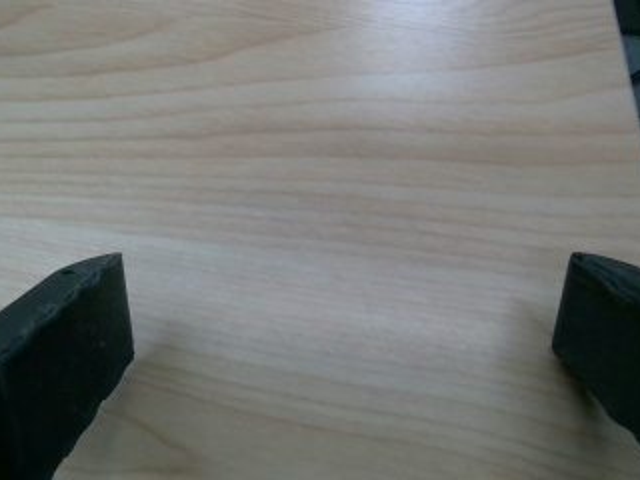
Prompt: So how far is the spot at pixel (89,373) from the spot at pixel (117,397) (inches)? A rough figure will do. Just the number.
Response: 1

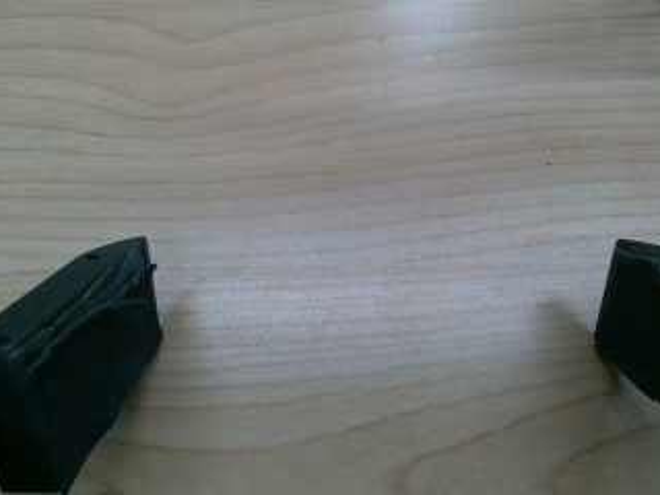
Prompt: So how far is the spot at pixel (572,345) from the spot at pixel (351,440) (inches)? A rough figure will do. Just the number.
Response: 2

